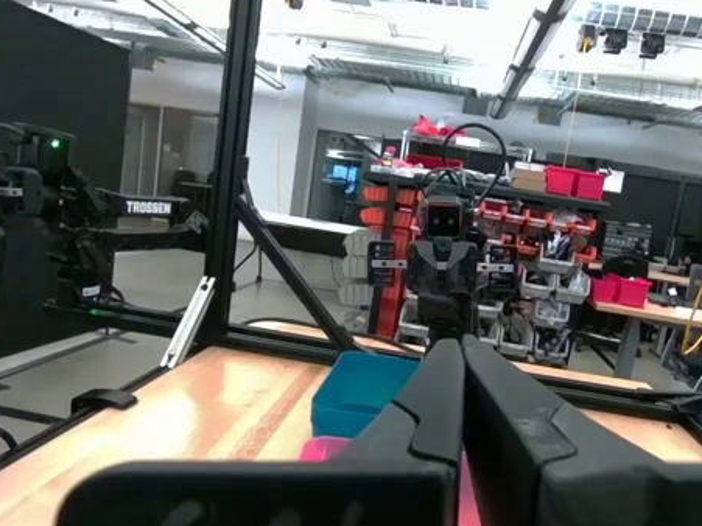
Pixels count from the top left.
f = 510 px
additional distance the surface at [35, 333] beyond the surface at [21, 456] (m)	2.11
the surface at [207, 452]/the surface at [137, 164] closer to camera	surface at [207, 452]
real distance the surface at [207, 452] to the surface at [21, 456] (m)	0.15
